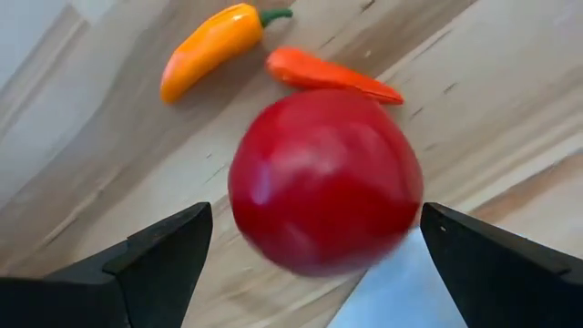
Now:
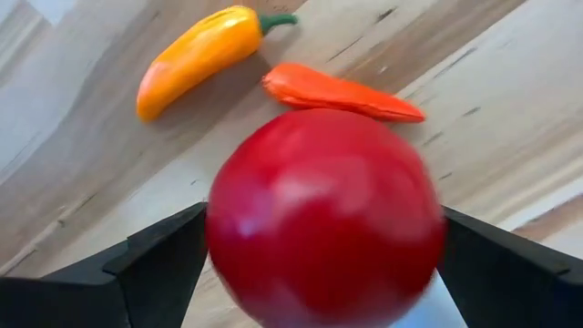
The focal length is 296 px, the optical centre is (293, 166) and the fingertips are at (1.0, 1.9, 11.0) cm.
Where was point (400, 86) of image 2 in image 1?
[383, 68]
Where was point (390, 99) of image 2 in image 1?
[373, 82]
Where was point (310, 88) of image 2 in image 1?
[306, 71]
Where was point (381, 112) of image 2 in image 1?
[365, 93]
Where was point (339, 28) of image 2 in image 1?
[329, 18]
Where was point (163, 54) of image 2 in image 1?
[182, 46]
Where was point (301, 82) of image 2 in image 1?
[298, 65]
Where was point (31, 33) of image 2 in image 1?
[74, 33]
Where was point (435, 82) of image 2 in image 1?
[413, 65]
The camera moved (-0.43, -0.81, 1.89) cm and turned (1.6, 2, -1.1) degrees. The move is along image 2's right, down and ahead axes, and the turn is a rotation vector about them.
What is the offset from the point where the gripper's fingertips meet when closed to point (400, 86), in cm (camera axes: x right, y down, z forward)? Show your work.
Same point in image 1: (383, 68)
Lens distortion: small
Corrected for the turn = (383, 68) rotated by (-1.6, -2, 1.1) degrees = (373, 80)
Shift in x = 373 - 400 = -27 px
Pixels from centre = 373 - 293 = 80 px
Depth = (focal length × move right - pixels from centre × move ahead) / shift = (296 × (-0.43) - 80 × 1.89) / (-27) = (-127.28 - 151.2) / (-27) = -278.48 / (-27) = 10.3 cm
Right of the camera = (x - centre x) × depth / focal length = (400 - 293) × 10.3 / 296 = 3.7 cm
Down from the camera = (y - centre y) × depth / focal length = (86 - 166) × 10.3 / 296 = -2.8 cm
From the fingertips = (right, down, depth) - fingertips = (3.7, -2.8, 10.3) - (1.0, 1.9, 11.0) = (2.7, -4.7, -0.7) cm
Is that point where the fingertips would close? no
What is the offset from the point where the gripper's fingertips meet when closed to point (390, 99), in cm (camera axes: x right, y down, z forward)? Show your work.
Same point in image 1: (373, 82)
Lens distortion: small
Corrected for the turn = (373, 82) rotated by (-1.6, -2, 1.1) degrees = (363, 93)
Shift in x = 363 - 390 = -27 px
Pixels from centre = 363 - 293 = 70 px
Depth = (focal length × move right - pixels from centre × move ahead) / shift = (296 × (-0.43) - 70 × 1.89) / (-27) = (-127.28 - 132.3) / (-27) = -259.58 / (-27) = 9.6 cm
Right of the camera = (x - centre x) × depth / focal length = (390 - 293) × 9.6 / 296 = 3.1 cm
Down from the camera = (y - centre y) × depth / focal length = (99 - 166) × 9.6 / 296 = -2.2 cm
From the fingertips = (right, down, depth) - fingertips = (3.1, -2.2, 9.6) - (1.0, 1.9, 11.0) = (2.1, -4.1, -1.4) cm
Is that point where the fingertips would close? no
